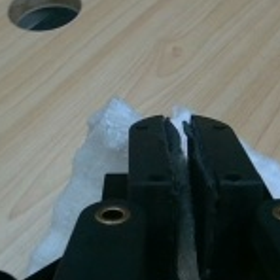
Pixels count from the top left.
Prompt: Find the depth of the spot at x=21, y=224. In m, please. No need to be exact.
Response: about 0.19 metres

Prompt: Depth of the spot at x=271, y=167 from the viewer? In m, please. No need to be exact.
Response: about 0.20 metres

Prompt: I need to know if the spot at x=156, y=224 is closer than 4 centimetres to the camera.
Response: no

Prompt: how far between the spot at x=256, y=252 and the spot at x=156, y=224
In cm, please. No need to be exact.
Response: about 2 centimetres

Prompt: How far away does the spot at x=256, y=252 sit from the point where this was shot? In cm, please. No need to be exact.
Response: about 7 centimetres

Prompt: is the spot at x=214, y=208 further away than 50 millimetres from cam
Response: yes

